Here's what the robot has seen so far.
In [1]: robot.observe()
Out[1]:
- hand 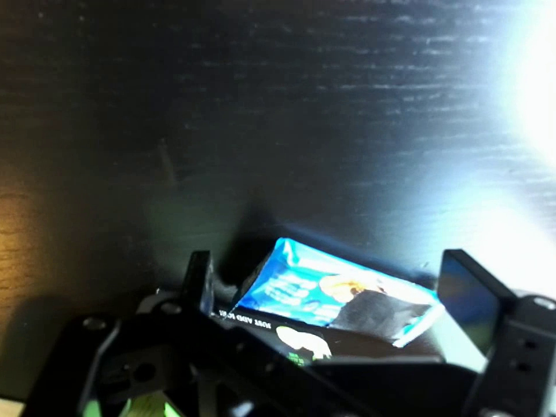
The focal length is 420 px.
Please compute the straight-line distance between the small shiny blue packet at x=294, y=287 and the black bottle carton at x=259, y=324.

3.1 cm

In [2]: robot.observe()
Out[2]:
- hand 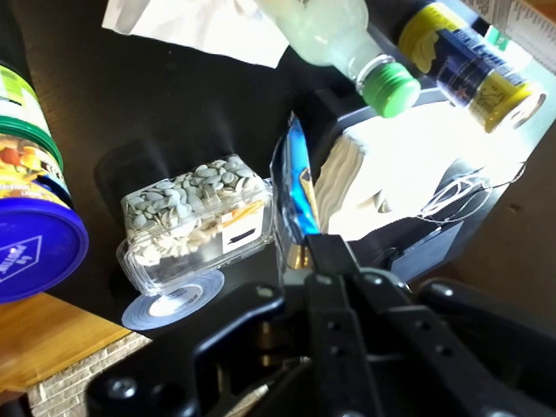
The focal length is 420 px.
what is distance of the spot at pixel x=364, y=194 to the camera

53.7 cm

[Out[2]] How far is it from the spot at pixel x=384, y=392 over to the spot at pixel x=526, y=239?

261.5 cm

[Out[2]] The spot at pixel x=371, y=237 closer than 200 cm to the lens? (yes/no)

yes

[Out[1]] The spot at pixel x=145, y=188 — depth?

16.2 cm

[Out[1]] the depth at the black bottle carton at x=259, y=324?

21.5 cm

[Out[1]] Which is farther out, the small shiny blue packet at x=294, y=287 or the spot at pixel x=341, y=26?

the small shiny blue packet at x=294, y=287

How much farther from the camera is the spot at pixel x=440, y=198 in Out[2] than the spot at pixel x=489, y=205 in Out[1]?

79.8 cm

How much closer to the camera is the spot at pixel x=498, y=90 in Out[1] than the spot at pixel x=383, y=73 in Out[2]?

4.6 cm

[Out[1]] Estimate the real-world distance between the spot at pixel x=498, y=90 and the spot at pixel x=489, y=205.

6.9 cm

